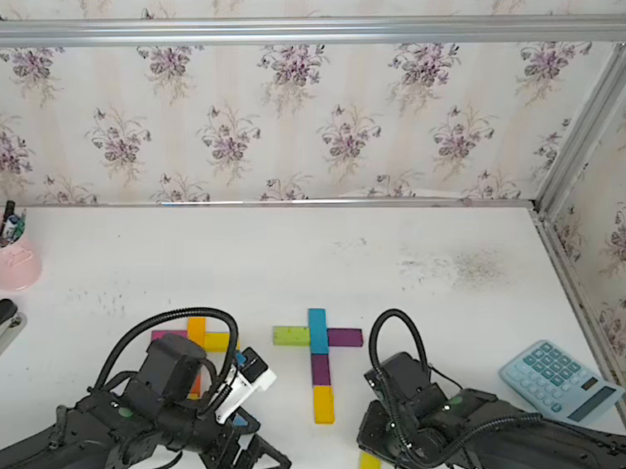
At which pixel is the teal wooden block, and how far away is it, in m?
(317, 319), 1.057 m
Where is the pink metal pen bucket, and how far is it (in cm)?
(17, 265), 104.7 cm
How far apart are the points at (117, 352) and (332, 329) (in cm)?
47.5
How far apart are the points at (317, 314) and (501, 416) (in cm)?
47.0
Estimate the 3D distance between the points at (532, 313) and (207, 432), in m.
0.669
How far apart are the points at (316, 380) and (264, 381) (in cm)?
24.9
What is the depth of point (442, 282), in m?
1.124
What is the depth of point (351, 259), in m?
1.171
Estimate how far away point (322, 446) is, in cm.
91.5
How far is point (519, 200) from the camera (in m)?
1.282
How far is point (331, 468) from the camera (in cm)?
89.2
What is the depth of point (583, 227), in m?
1.192
